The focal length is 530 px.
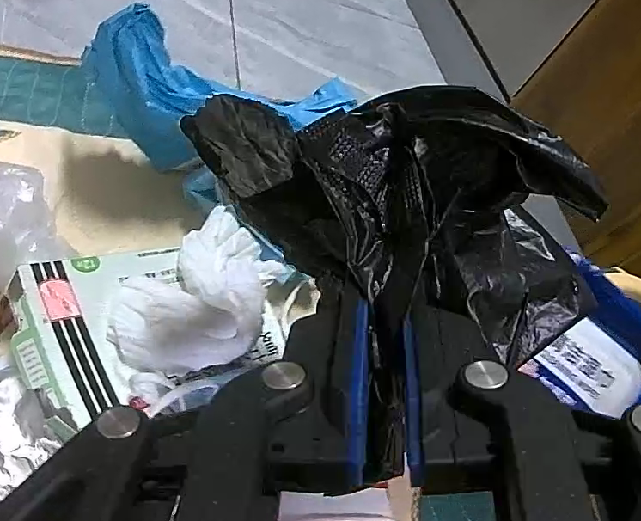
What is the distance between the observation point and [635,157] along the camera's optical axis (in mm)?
605

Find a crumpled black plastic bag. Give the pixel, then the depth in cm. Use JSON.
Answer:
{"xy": [418, 179], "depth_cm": 10.2}

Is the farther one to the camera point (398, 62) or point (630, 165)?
point (398, 62)

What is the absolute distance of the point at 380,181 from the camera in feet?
0.346

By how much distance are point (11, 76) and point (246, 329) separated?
0.223 meters

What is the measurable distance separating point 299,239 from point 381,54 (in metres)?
0.914

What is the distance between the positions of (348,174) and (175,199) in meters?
0.214

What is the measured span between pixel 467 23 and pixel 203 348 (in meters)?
0.926

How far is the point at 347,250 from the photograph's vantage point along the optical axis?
4.10 inches

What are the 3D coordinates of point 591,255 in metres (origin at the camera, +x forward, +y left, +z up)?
(0.675, -0.377, -0.006)

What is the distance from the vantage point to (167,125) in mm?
248

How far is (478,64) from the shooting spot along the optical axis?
89.0cm

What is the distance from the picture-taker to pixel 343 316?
95mm

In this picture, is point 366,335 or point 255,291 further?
point 255,291

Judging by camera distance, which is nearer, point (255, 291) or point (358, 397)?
point (358, 397)

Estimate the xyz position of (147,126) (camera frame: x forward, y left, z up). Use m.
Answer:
(0.251, 0.089, 0.064)

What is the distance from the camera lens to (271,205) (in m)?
0.115

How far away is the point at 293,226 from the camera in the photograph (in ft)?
0.368
